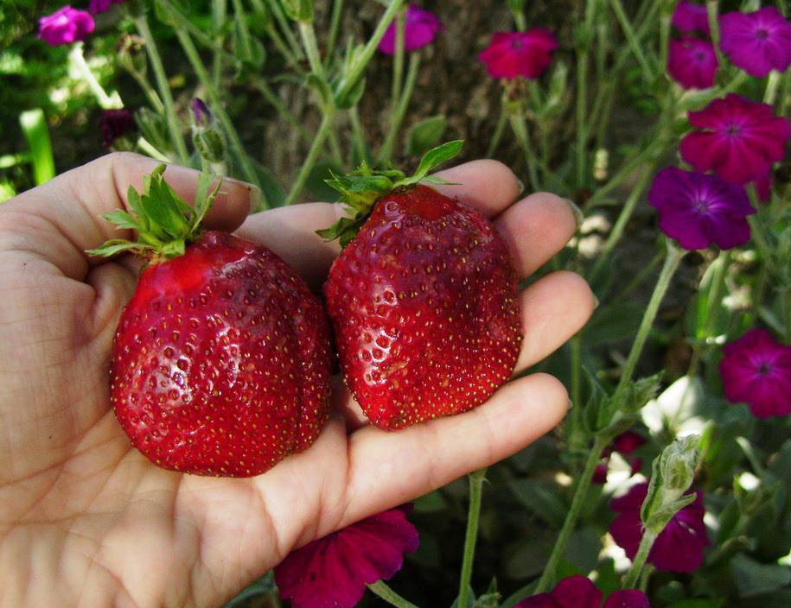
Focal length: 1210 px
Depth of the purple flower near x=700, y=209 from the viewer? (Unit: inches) 13.6in
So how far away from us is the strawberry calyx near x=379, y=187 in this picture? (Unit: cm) 30.7cm
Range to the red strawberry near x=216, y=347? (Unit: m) 0.288m
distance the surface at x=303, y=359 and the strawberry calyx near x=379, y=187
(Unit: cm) 4.8cm
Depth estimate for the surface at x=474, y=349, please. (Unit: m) 0.310m
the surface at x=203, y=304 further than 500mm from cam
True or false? false
